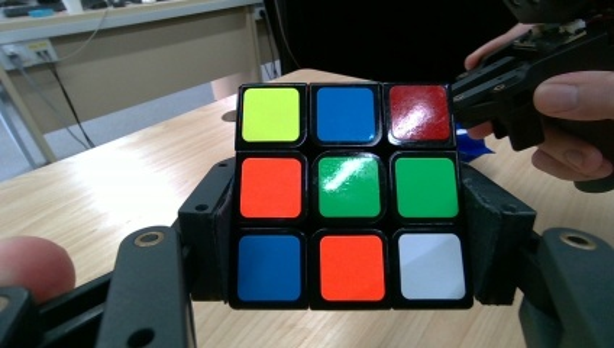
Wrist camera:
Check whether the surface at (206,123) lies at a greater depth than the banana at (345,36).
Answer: I can't find the banana in this picture.
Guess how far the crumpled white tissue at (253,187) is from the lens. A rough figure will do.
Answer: I can't find the crumpled white tissue in this picture.
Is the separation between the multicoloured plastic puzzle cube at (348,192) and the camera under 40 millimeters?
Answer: Nope.
